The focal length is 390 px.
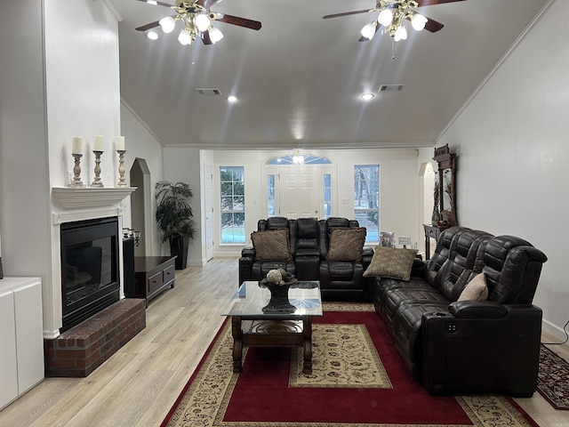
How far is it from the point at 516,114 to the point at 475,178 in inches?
52.7

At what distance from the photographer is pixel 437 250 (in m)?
4.24

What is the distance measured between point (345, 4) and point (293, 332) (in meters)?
3.12

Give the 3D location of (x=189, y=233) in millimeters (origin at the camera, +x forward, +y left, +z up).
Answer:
(7293, 1760, -372)

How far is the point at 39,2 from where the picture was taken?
2.94m

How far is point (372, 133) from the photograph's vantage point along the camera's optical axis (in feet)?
23.0

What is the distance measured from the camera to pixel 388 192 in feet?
29.6

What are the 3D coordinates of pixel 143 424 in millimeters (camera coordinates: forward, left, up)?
(2354, 845, -1266)

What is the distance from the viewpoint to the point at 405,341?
2885 millimetres

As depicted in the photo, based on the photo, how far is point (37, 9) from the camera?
9.61 feet

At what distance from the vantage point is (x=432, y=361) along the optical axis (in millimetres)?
2602

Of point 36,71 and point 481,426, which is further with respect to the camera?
point 36,71

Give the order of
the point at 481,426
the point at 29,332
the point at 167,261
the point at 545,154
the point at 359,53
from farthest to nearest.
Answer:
1. the point at 167,261
2. the point at 359,53
3. the point at 545,154
4. the point at 29,332
5. the point at 481,426

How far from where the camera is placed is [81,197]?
319 centimetres

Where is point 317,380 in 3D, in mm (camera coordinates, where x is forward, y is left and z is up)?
(2883, -245, -1225)

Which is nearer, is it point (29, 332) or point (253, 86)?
point (29, 332)

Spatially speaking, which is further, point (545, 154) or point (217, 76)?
point (217, 76)

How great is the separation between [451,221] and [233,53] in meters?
4.21

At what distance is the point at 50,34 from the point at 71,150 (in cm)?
89

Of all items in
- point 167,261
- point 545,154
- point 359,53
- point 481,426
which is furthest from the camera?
point 167,261

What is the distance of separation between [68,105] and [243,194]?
6010mm

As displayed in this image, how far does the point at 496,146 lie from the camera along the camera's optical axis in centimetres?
488

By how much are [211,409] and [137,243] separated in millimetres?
4311
